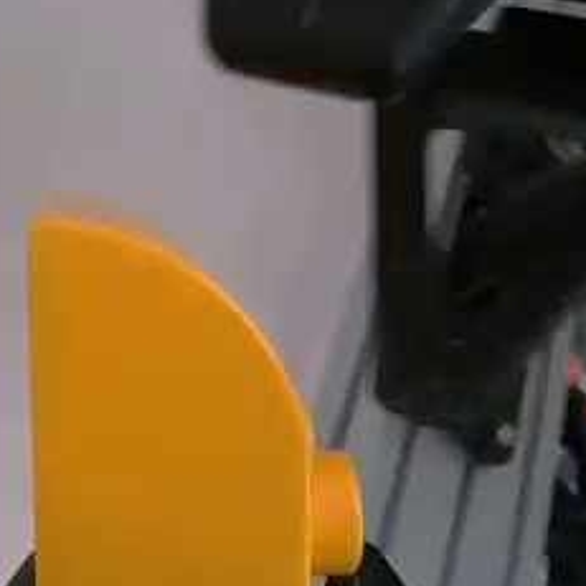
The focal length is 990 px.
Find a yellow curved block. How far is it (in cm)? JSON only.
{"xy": [194, 511], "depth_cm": 6.8}
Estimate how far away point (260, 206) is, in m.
0.445
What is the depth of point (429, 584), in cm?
41.6
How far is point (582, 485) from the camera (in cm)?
57.8
